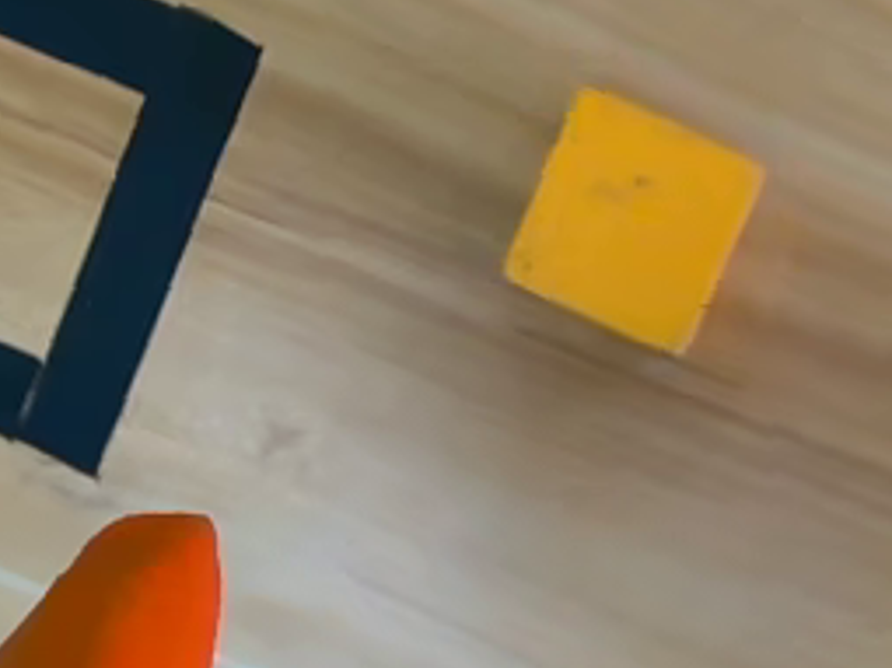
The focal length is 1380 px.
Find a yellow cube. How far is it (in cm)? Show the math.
Position in the image: (638, 208)
Edges: (589, 316), (676, 125)
Size in pixels = √((676 - 589)² + (316 - 125)²) = 210 px
Real size ≈ 4.0 cm
Depth = focal length × real size / size in pixels = 1380 × 4.0 / 210 = 26.3 cm
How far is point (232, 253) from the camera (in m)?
0.302
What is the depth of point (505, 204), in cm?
30.2
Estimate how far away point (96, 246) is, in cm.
30.1
